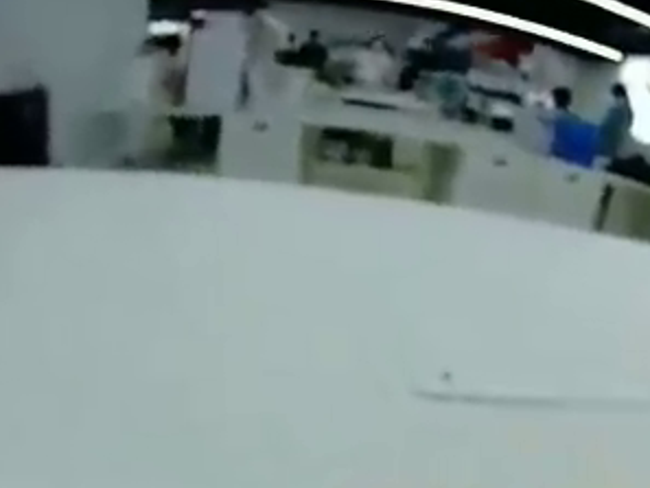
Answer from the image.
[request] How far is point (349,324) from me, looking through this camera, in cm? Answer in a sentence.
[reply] It's about 45.2 cm away.
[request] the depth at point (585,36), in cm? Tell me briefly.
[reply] Somewhere near 508.8 cm.
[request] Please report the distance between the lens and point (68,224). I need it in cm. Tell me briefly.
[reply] Maybe 65.5 cm.
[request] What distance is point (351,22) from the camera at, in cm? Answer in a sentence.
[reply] It's about 559.2 cm away.
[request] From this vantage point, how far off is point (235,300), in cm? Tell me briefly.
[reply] About 48.0 cm.
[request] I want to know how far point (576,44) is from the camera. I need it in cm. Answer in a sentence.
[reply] The camera is 519.4 cm from point (576,44).
